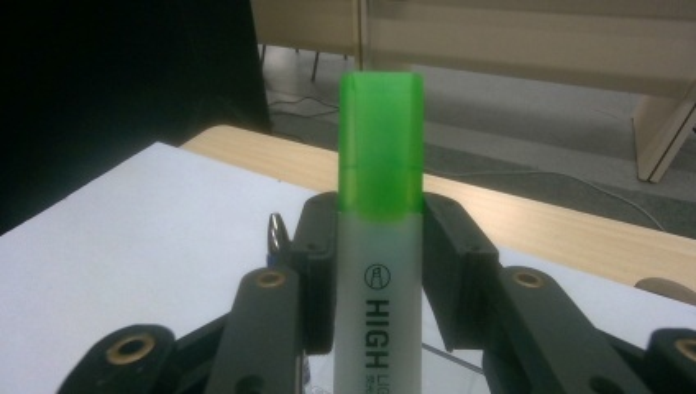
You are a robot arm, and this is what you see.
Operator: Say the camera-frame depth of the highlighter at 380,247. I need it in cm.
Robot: That's 8.2 cm.
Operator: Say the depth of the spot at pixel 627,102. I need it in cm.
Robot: That's 192.5 cm.
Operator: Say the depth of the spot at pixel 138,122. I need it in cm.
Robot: That's 93.4 cm.
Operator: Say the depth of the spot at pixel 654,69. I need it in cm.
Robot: That's 122.9 cm.
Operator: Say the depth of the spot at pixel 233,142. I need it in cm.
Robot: That's 48.9 cm.
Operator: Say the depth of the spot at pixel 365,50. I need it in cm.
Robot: That's 159.9 cm.
